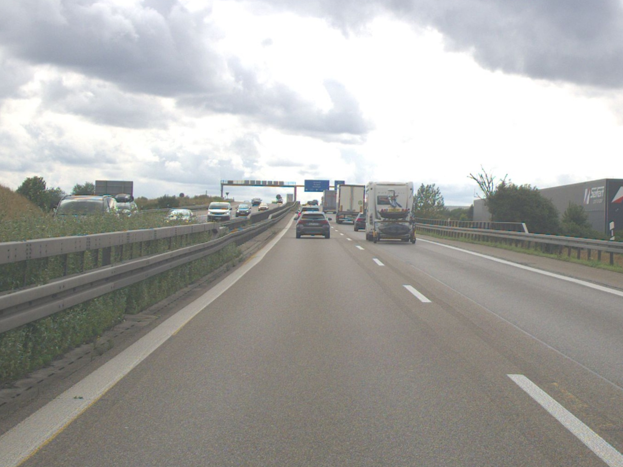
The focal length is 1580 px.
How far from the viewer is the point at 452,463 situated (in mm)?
9638

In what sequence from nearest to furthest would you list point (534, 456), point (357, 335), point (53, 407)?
point (534, 456), point (53, 407), point (357, 335)

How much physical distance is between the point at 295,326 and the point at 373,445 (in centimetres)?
1068

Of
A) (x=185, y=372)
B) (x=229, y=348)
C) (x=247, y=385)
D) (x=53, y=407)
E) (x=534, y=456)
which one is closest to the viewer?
(x=534, y=456)

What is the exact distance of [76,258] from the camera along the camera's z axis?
738 inches

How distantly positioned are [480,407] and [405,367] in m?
3.14

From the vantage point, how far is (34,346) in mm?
14356

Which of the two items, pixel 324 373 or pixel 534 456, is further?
pixel 324 373

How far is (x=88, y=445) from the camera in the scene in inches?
406

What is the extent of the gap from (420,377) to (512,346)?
12.2ft

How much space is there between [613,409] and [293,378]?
11.1ft

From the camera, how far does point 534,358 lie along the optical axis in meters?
16.6

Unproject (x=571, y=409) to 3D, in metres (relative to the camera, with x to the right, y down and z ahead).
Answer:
(2.02, 1.37, 12.31)

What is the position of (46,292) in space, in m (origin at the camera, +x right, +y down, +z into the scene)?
(-2.45, 0.54, 14.67)

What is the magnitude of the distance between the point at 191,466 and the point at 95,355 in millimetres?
7501

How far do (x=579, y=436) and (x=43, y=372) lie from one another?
5.78 m

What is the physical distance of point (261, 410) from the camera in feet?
39.8

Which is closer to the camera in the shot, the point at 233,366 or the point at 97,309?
the point at 233,366

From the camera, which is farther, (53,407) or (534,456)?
(53,407)

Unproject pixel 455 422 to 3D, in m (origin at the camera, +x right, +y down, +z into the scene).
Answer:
(1.05, 1.37, 11.50)

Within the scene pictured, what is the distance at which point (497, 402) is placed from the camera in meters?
12.7

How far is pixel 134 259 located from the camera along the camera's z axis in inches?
952

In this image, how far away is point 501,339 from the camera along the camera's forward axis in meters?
18.9
